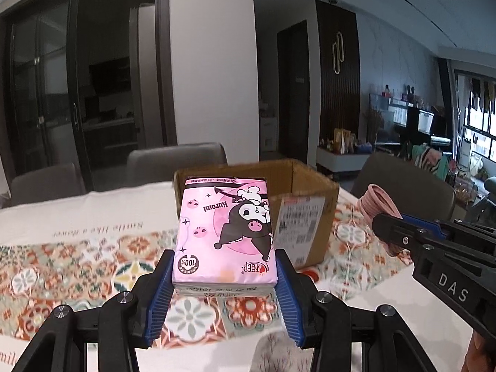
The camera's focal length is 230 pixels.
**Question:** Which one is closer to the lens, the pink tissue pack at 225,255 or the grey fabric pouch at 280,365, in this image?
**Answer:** Looks like the pink tissue pack.

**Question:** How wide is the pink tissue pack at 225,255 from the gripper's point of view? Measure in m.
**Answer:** Just about 0.049 meters.

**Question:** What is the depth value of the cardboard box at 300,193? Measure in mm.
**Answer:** About 289 millimeters.

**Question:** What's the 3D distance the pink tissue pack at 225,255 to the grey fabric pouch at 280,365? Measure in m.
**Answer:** My estimate is 0.203 meters.

